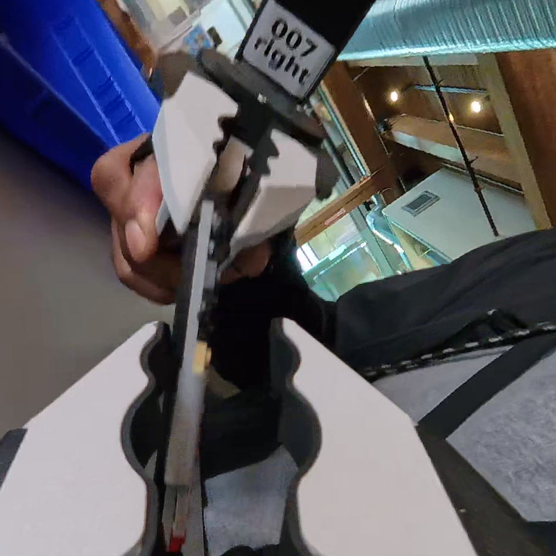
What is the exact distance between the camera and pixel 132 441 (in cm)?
8.7

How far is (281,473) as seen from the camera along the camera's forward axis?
0.937 ft

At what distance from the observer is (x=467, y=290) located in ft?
1.247

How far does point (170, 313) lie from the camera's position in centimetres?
48.5

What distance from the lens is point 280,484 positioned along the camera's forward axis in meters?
0.277

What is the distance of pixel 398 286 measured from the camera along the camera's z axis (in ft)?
1.456

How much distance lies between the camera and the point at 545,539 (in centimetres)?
19.4

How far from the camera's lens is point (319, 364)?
0.367 ft

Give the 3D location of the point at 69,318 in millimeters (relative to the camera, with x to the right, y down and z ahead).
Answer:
(-129, 29, 293)

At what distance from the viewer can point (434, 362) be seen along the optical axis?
1.004 feet
